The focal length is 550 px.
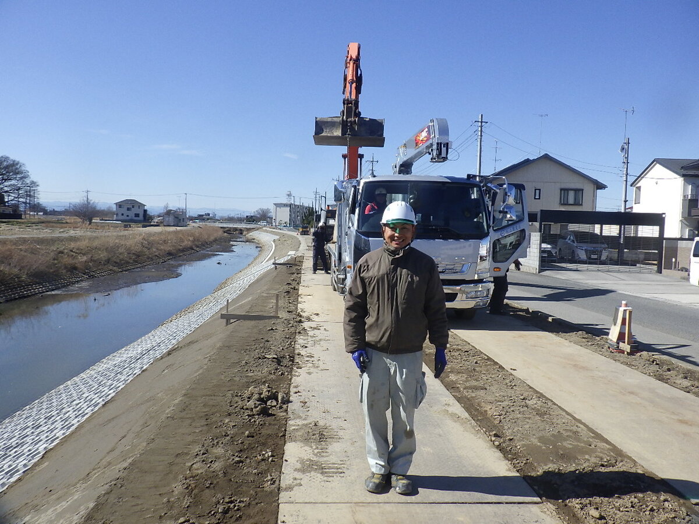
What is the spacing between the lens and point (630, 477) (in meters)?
4.20

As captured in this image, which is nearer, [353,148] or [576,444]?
[576,444]

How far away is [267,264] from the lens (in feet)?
108

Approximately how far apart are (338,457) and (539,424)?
2.08 metres

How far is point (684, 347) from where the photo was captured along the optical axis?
9.70 metres

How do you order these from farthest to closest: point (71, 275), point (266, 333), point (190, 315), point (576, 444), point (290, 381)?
point (71, 275) > point (190, 315) > point (266, 333) > point (290, 381) > point (576, 444)

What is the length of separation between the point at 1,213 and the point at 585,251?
6898 cm

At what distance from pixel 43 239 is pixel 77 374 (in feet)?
92.3

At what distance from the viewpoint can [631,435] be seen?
16.8ft

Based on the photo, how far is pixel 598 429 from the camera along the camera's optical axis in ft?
17.2

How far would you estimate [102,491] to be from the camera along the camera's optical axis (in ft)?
13.9

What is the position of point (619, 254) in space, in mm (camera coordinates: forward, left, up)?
(29688, -14564, 424)

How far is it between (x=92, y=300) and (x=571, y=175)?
3801cm

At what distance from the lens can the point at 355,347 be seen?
3.83 metres

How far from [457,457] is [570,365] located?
381 cm

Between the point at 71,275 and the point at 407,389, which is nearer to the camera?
the point at 407,389

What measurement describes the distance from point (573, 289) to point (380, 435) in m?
17.0

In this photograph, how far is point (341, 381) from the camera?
6738 mm

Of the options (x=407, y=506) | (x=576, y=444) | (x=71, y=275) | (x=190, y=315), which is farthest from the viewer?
(x=71, y=275)

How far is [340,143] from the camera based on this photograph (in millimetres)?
17016

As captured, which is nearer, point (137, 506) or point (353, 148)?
point (137, 506)

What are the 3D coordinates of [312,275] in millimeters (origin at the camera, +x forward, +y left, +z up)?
(20672, 1389, -514)

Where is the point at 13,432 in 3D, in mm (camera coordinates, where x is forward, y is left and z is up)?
(8773, 5353, -2725)
